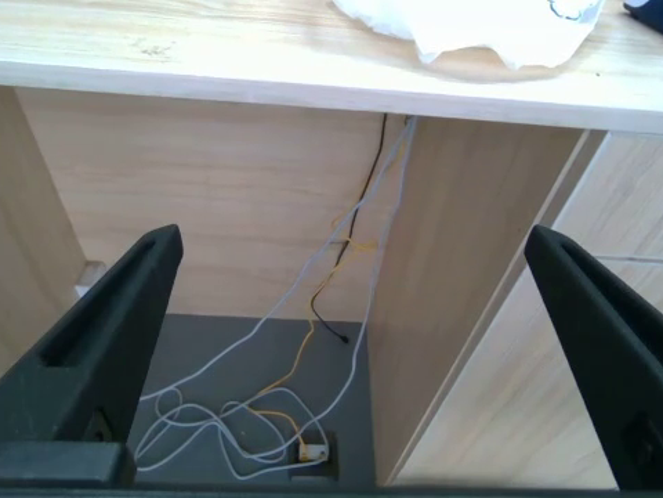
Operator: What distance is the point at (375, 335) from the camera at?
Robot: 114.8 centimetres, roughly.
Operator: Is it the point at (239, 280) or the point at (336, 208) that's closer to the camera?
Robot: The closer one is the point at (336, 208).
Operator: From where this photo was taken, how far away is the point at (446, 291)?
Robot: Maybe 65.1 centimetres.
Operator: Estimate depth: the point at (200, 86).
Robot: I'd estimate 29.4 centimetres.
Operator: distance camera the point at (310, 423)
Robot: Somewhere near 111.1 centimetres.
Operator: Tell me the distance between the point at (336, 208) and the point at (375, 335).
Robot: ~34.9 centimetres
